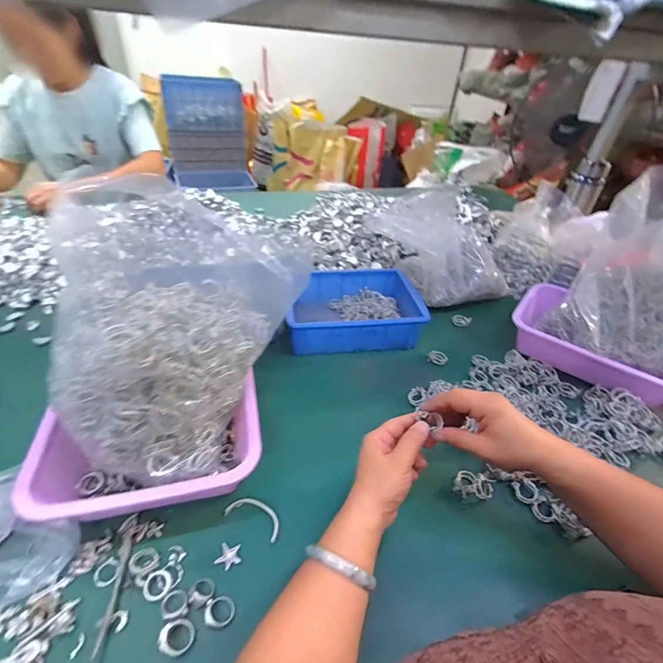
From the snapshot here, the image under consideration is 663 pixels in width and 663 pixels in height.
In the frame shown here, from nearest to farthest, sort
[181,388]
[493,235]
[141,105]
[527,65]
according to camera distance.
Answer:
[181,388], [493,235], [141,105], [527,65]

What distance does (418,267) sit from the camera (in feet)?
2.415

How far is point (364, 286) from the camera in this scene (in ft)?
2.418

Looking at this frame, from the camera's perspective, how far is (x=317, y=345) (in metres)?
0.609

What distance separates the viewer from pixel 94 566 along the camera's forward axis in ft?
1.171

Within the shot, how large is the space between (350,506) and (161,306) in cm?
25.1

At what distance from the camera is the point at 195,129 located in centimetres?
219.3

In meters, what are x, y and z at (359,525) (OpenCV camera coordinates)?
(0.026, 0.176, 0.330)

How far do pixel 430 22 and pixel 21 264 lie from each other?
80.1 cm

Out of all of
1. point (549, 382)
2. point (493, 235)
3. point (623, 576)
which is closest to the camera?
point (623, 576)

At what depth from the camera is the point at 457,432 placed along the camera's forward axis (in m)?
0.381

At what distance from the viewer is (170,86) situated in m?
2.172

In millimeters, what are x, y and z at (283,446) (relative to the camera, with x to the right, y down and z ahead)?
(-62, 150, 475)

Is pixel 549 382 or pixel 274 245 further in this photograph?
pixel 274 245

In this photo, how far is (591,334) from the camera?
0.571 metres

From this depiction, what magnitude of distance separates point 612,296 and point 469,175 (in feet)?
6.193

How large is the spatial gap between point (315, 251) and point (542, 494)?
0.627 metres

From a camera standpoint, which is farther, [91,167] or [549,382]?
[91,167]

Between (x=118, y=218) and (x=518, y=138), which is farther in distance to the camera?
(x=518, y=138)

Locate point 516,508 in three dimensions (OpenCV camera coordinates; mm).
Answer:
(220, 210, 434)

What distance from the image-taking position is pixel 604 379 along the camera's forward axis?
1.883ft

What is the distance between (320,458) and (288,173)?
2326 millimetres

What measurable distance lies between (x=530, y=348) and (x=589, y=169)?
1.658ft
